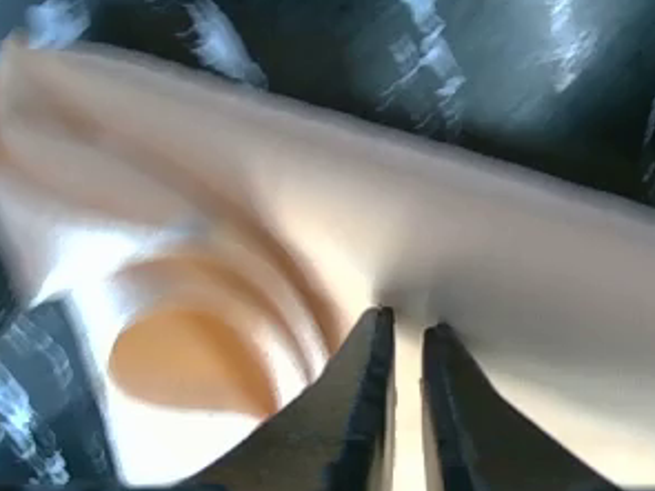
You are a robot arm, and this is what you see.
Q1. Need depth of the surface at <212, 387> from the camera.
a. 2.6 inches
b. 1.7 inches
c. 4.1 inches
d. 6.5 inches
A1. d

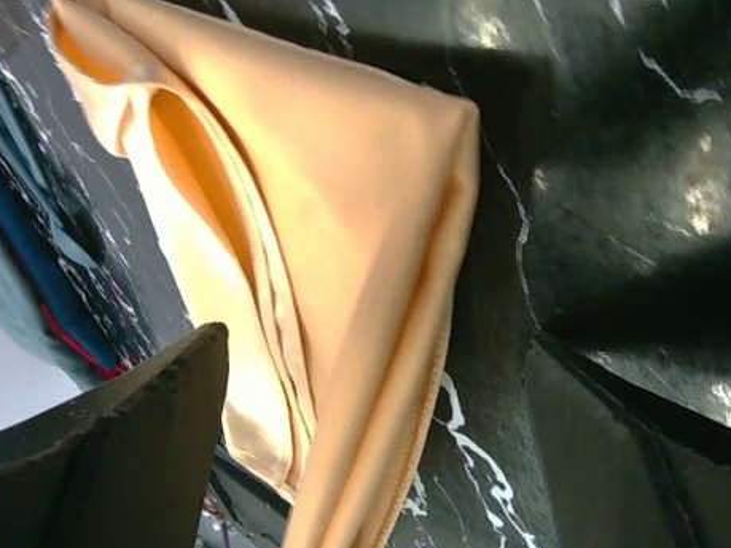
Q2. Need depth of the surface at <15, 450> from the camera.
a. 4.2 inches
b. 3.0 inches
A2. b

